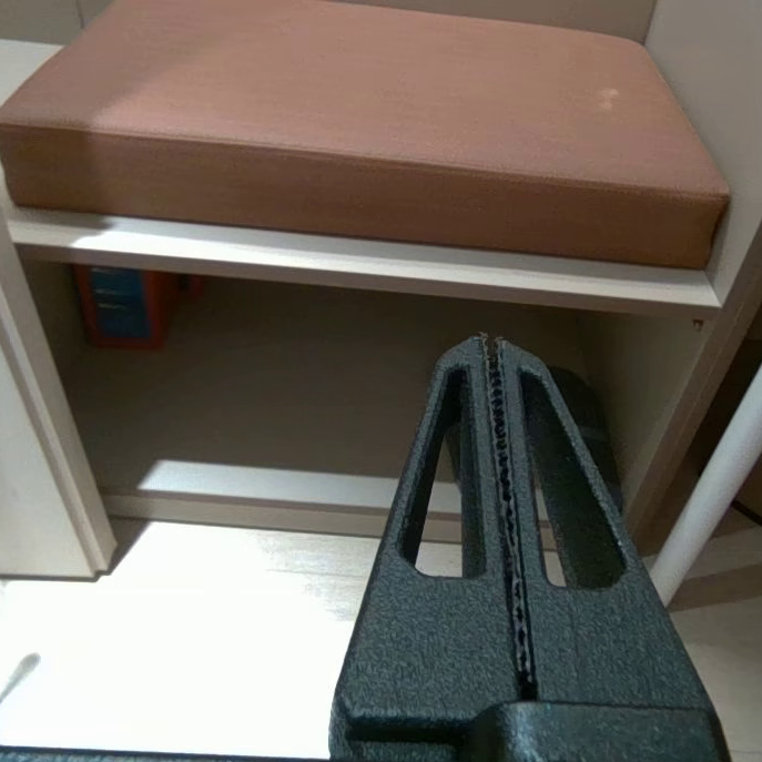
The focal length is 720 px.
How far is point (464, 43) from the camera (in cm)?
85.5
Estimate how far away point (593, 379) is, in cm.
106.3
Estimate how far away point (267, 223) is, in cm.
68.1
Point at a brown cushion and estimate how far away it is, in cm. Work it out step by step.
Location: (290, 114)
Endpoints: (20, 88), (705, 152)
Apparent size = √((705 − 20)² + (152 − 88)²) = 688 px
Physical size ≈ 64.9 cm
Distance from the camera = focal length × physical size / apparent size = 720 × 64.9 / 688 = 67.9 cm
